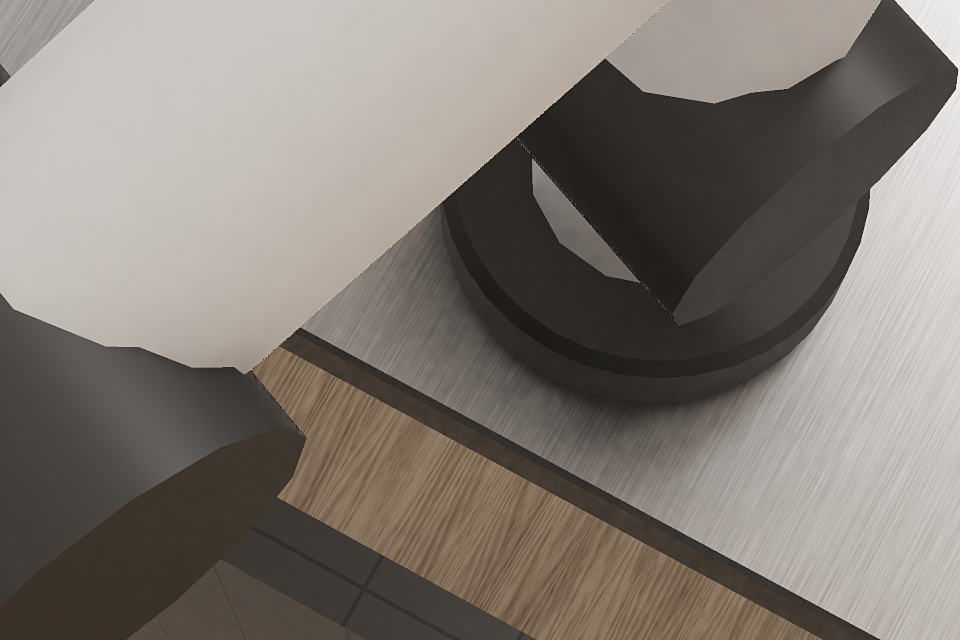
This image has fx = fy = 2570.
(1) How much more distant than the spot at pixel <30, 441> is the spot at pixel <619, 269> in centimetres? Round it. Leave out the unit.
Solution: 27
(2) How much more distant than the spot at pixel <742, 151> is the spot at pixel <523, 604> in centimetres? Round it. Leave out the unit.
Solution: 82
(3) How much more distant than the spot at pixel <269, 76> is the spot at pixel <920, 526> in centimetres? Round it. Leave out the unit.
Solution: 29
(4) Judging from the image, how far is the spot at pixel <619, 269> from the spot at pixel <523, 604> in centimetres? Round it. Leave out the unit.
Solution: 73
